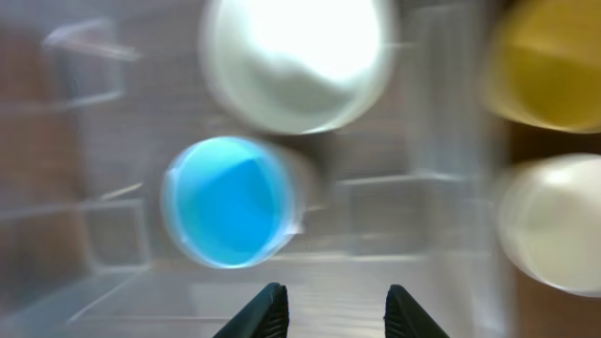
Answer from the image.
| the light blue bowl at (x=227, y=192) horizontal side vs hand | left |
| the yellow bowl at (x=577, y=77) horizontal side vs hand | right |
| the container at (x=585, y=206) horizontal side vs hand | right |
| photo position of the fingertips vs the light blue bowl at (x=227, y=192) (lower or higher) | lower |
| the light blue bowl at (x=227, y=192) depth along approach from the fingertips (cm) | 12.5 |
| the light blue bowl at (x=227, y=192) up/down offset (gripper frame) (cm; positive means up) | -2.3 |
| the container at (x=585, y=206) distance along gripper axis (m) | 0.103 |
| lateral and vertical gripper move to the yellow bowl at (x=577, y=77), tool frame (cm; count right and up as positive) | (14.3, 4.8) |
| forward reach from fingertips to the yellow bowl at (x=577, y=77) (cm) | 13.7 |
